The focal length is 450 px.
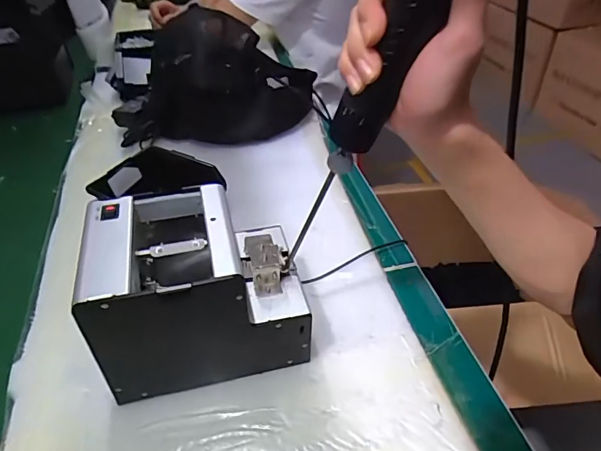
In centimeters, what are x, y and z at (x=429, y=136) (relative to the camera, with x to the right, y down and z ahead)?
(8.1, -5.6, 28.1)

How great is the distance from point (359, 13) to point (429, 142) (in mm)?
88

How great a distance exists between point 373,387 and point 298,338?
0.085 meters

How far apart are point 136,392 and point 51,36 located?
37.65 inches

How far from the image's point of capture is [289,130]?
765 mm

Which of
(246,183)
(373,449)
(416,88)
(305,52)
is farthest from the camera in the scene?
(305,52)

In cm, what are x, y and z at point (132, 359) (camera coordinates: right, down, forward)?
(-13.9, 11.1, 37.0)

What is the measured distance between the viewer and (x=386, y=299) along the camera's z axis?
1.628 ft

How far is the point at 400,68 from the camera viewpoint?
10.64 inches

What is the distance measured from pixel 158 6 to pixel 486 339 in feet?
3.499

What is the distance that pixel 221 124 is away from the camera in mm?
720

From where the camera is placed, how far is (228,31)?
68.6cm

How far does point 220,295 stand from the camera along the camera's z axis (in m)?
0.348

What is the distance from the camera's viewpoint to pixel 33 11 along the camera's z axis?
1.006 m

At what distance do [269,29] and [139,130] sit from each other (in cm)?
46.1

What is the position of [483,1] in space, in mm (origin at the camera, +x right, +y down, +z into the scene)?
(92, -112, 225)

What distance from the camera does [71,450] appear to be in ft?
1.237

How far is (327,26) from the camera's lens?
104.8cm

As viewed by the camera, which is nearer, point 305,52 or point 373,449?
point 373,449

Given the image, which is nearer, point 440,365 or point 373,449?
point 373,449

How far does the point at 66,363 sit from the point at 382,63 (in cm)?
39.5

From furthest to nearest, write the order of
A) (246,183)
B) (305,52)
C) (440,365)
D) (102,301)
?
(305,52) > (246,183) > (440,365) > (102,301)
